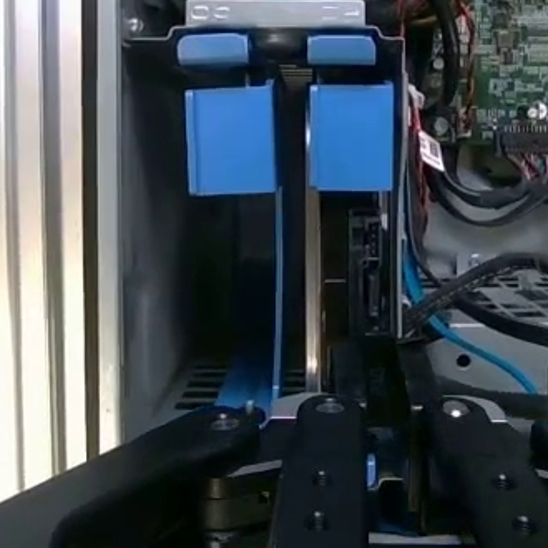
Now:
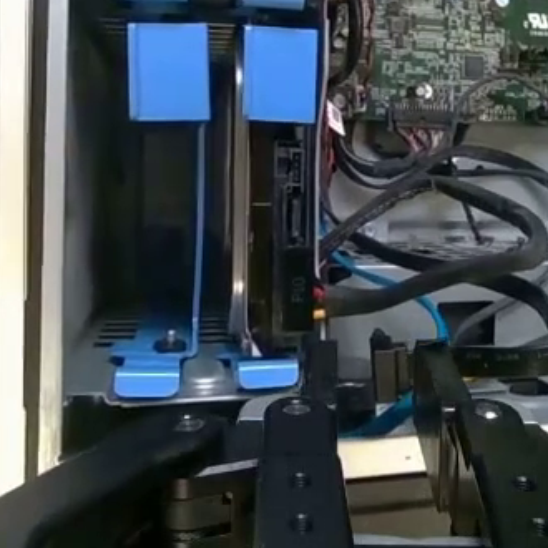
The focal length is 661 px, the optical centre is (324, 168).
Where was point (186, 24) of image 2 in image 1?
[249, 86]
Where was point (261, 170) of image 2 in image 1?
[333, 244]
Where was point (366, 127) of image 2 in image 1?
[472, 151]
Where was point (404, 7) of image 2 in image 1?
[513, 18]
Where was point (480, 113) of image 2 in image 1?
out of view
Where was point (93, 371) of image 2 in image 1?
hidden
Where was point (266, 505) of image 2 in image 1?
on the gripper
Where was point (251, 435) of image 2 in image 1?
on the gripper
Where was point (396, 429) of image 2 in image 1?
hidden
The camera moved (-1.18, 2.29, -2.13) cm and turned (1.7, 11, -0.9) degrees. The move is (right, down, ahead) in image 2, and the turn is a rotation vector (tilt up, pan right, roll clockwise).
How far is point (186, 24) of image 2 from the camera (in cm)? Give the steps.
In image 1: (249, 86)
Lens distortion: small
Corrected for the turn = (249, 86) rotated by (-1.7, -11, 0.9) degrees = (118, 101)
Shift in y = 101 - 24 = 77 px
Pixels from centre = 101 - 168 = -67 px
Depth = (focal length * move down - pixels from centre * move ahead) / shift = (661 * 2.29 - (-67) * (-2.13)) / 77 = (1513.69 - 142.71) / 77 = 1370.98 / 77 = 17.8 cm
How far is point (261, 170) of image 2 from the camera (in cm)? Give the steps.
In image 1: (333, 244)
Lens distortion: small
Corrected for the turn = (333, 244) rotated by (-1.7, -11, 0.9) degrees = (203, 265)
Shift in y = 265 - 170 = 95 px
Pixels from centre = 265 - 168 = 97 px
Depth = (focal length * move down - pixels from centre * move ahead) / shift = (661 * 2.29 - 97 * (-2.13)) / 95 = (1513.69 - (-206.61)) / 95 = 1720.3 / 95 = 18.1 cm
